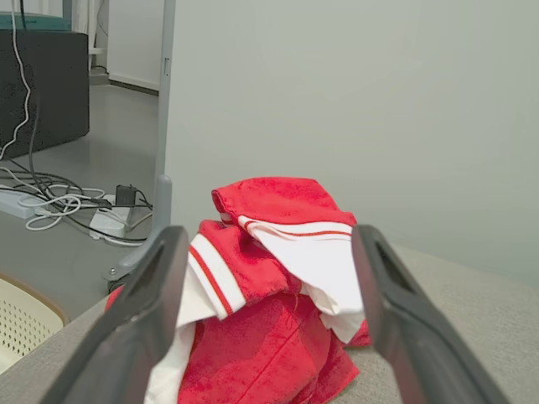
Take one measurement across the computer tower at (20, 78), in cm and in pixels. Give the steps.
Actual size ≈ 50.3 cm
Endpoints: (19, 30), (22, 154)
Size in the image = √((22 − 19)² + (154 − 30)²) = 124 px
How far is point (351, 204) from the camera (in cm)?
83.2
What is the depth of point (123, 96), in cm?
295.4
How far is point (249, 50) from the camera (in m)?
0.825
